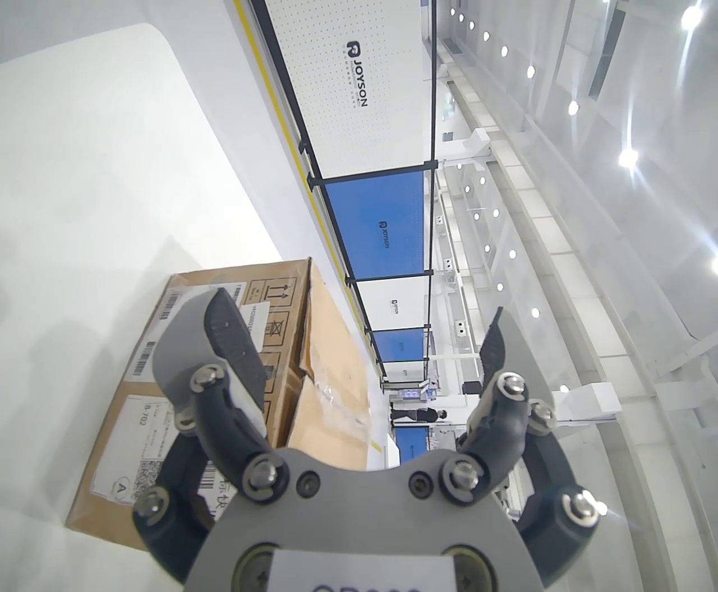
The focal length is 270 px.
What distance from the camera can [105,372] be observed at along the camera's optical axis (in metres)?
0.218

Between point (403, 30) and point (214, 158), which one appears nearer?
point (214, 158)

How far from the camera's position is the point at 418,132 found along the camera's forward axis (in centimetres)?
210.1

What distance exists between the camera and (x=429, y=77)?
1.862m

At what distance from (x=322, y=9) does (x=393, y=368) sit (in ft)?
18.068

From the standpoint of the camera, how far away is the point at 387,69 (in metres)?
1.765

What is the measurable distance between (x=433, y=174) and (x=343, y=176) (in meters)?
0.812

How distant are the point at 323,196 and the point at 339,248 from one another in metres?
0.709

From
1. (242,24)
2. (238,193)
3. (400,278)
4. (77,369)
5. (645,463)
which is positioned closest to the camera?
(77,369)

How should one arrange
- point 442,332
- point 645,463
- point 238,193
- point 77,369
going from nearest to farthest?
1. point 77,369
2. point 238,193
3. point 645,463
4. point 442,332

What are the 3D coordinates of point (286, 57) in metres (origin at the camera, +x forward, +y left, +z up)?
(1.720, 0.536, 1.606)

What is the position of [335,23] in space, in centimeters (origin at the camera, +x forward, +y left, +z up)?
(157.3, 19.4, 169.9)

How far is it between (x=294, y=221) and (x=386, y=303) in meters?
2.149

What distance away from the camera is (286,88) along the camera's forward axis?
1871 mm

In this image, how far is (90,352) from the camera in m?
0.208

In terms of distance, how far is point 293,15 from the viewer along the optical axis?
1.539 m

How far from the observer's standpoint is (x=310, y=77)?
1815 mm

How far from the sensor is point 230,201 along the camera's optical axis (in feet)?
1.321

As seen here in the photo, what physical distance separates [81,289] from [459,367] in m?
7.564

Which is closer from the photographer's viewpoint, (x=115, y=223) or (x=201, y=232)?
(x=115, y=223)

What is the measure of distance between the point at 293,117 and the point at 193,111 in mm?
2162

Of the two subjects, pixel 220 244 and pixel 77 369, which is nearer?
pixel 77 369

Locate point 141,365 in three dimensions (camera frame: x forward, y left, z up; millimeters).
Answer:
(232, 203, -63)
